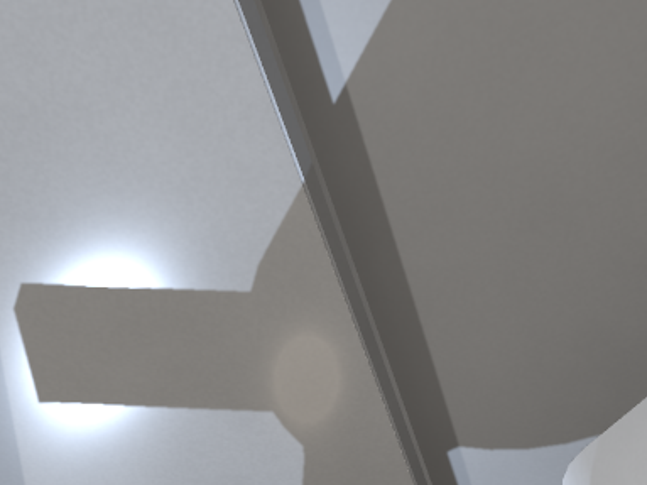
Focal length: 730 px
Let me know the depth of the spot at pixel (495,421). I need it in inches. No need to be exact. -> 5 inches
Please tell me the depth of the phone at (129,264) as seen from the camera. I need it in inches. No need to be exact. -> 4 inches
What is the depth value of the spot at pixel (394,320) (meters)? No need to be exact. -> 0.12 meters
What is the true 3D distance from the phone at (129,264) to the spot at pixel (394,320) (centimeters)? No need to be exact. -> 4 centimeters
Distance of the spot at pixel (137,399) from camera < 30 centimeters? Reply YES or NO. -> YES
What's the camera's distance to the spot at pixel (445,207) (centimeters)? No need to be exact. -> 11 centimeters
